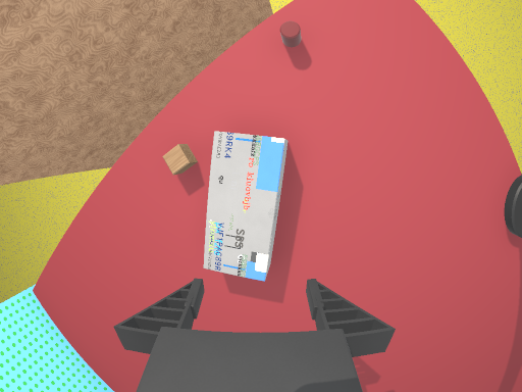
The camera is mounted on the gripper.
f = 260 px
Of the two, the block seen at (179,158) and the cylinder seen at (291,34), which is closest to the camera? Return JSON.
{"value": "cylinder"}
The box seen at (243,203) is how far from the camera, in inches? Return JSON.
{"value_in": 10.1}
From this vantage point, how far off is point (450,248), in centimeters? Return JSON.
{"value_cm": 26.9}
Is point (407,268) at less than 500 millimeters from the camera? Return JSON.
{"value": true}
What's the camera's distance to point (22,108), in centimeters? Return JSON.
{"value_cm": 40.7}
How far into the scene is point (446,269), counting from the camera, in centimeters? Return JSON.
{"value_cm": 27.4}
